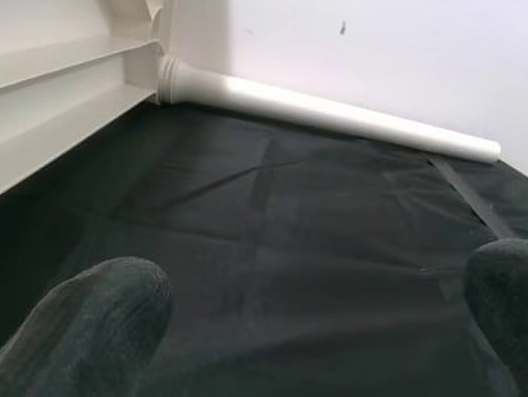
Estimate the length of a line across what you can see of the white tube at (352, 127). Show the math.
True size ~ 34.5 cm
Opposite edges: (160, 77), (478, 161)
Size in pixels = sqrt((478 - 160)**2 + (161 - 77)**2) = 329 px
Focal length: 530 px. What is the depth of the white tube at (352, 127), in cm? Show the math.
Distance from the camera = focal length * true size / size in pixels = 530 * 34.5 / 329 = 55.6 cm
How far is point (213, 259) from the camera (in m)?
0.259
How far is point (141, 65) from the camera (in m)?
0.520
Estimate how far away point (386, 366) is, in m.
0.204
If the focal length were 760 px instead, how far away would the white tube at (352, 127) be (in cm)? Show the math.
Distance from the camera = focal length * true size / size in pixels = 760 * 34.5 / 329 = 79.7 cm
